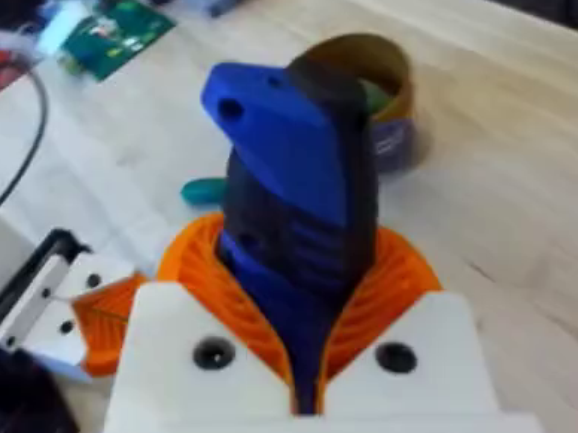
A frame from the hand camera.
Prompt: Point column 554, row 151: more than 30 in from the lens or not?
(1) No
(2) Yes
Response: (1)

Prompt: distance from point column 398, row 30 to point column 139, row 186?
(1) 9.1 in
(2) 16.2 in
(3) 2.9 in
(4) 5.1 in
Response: (2)

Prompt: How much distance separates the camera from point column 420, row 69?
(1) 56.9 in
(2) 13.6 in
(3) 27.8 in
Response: (3)

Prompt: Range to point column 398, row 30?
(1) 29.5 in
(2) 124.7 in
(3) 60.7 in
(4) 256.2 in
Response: (1)

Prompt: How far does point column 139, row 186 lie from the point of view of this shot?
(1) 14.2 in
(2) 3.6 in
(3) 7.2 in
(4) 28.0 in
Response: (4)

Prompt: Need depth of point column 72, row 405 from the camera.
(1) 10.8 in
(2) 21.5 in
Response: (2)

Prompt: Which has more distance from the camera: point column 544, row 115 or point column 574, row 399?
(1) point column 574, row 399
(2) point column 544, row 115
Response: (2)

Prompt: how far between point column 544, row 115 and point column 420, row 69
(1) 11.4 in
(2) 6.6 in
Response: (2)

